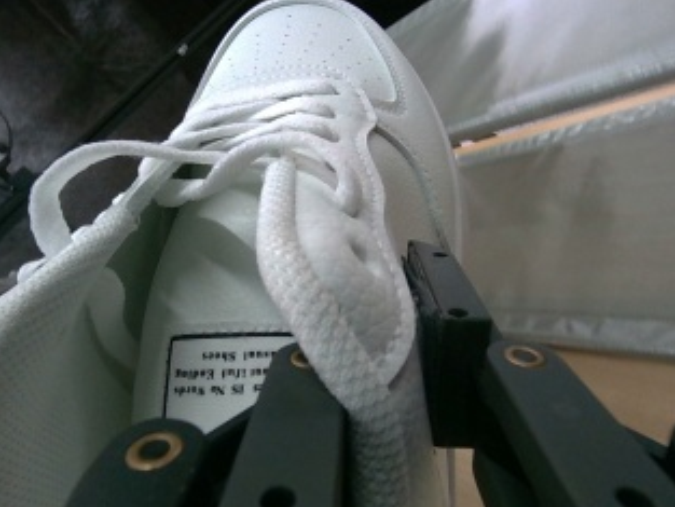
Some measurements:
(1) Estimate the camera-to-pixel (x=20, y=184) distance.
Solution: 1109 millimeters
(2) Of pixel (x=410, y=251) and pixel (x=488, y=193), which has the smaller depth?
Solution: pixel (x=410, y=251)
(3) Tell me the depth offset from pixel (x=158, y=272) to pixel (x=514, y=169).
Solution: 400 millimeters
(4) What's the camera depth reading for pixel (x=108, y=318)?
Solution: 104 millimeters
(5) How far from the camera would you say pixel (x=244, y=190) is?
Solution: 124 millimeters
